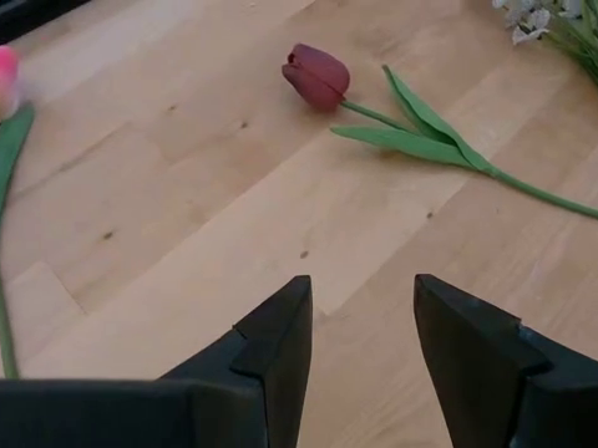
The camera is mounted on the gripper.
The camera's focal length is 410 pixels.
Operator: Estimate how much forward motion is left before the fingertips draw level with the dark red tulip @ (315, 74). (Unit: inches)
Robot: 7.5 in
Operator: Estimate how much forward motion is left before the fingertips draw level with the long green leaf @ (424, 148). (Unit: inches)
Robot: 7.1 in
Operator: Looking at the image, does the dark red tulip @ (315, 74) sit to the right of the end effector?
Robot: nope
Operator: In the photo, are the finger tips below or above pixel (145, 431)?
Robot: above
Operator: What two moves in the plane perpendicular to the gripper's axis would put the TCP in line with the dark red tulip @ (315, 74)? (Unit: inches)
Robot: 0.6 in to the left, then 2.4 in up
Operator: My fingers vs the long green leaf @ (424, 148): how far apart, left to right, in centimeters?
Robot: 5.7 cm to the right
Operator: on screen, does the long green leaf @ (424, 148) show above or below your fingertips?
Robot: above
